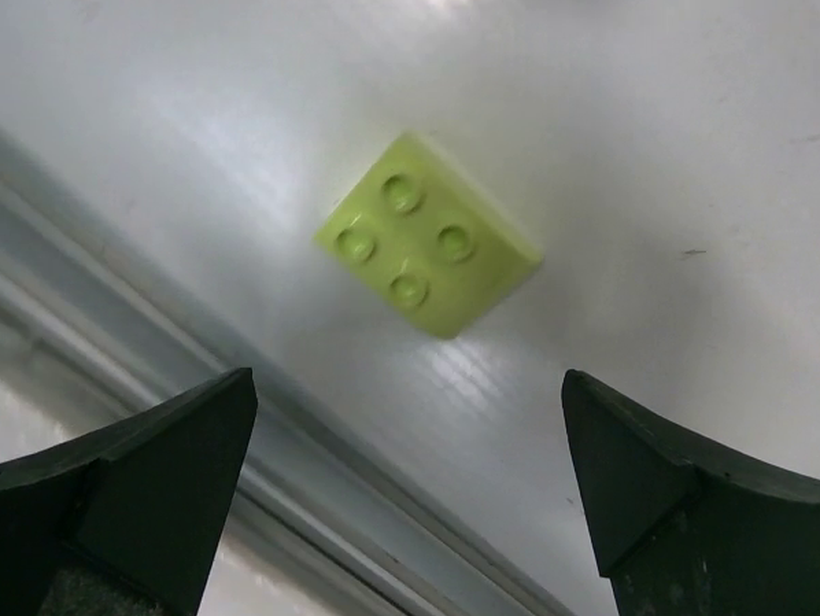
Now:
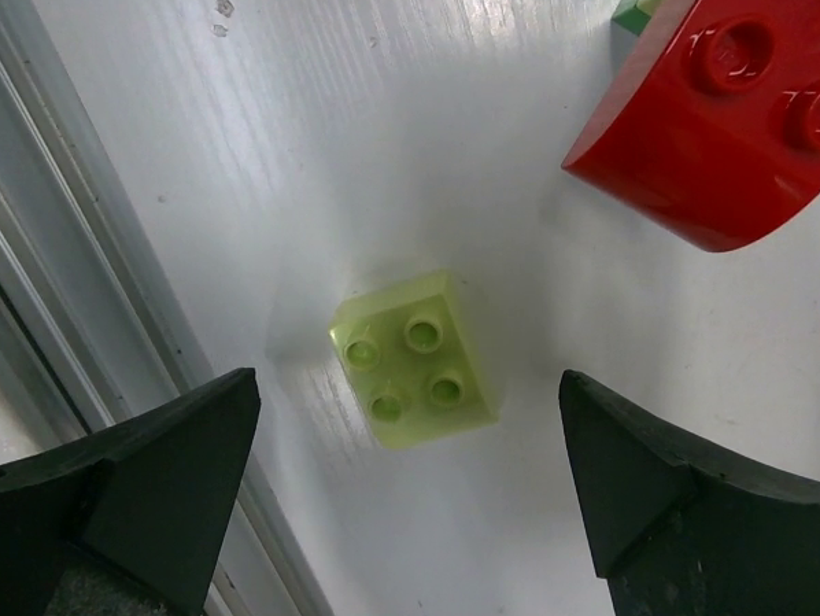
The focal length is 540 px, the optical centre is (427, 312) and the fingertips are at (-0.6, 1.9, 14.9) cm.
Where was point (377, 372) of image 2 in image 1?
[379, 256]
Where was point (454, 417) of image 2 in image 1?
[486, 276]
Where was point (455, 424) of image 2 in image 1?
[496, 288]
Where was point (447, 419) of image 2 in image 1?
[478, 279]
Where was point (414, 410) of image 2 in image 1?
[438, 280]
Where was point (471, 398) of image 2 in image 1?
[485, 239]
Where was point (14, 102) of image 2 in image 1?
out of view
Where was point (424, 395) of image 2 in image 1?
[438, 258]
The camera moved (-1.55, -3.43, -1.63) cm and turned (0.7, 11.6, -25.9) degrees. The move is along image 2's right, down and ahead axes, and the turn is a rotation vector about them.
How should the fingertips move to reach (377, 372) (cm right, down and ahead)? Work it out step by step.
Match in image 1: (379, 256)
Lens distortion: small
Corrected for the turn = (379, 256) rotated by (-0.7, -11.6, 25.9) degrees = (299, 220)
Disparity in y = 220 - 372 = -152 px
Pixels from centre = 220 - 312 = -92 px
Depth = (focal length · move down - pixels from centre · move ahead) / disparity = (540 · (-3.43) - (-92) · (-1.63)) / (-152) = (-1852.2 - 149.96) / (-152) = -2002.16 / (-152) = 13.2 cm
Right of the camera = (x - centre x) · depth / focal length = (377 - 427) · 13.2 / 540 = -1.2 cm
Down from the camera = (y - centre y) · depth / focal length = (372 - 312) · 13.2 / 540 = 1.5 cm
Offset = (right, down, depth) - fingertips = (-1.2, 1.5, 13.2) - (-0.6, 1.9, 14.9) = (-0.6, -0.4, -1.7) cm
Is that point where the fingertips would close? maybe
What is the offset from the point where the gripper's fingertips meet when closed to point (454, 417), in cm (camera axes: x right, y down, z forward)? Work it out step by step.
Match in image 1: (486, 276)
Lens distortion: small
Corrected for the turn = (486, 276) rotated by (-0.7, -11.6, 25.9) degrees = (388, 288)
Disparity in y = 288 - 417 = -129 px
Pixels from centre = 288 - 312 = -24 px
Depth = (focal length · move down - pixels from centre · move ahead) / disparity = (540 · (-3.43) - (-24) · (-1.63)) / (-129) = (-1852.2 - 39.12) / (-129) = -1891.32 / (-129) = 14.7 cm
Right of the camera = (x - centre x) · depth / focal length = (454 - 427) · 14.7 / 540 = 0.7 cm
Down from the camera = (y - centre y) · depth / focal length = (417 - 312) · 14.7 / 540 = 2.9 cm
Offset = (right, down, depth) - fingertips = (0.7, 2.9, 14.7) - (-0.6, 1.9, 14.9) = (1.3, 1.0, -0.2) cm
Is that point where the fingertips would close? yes
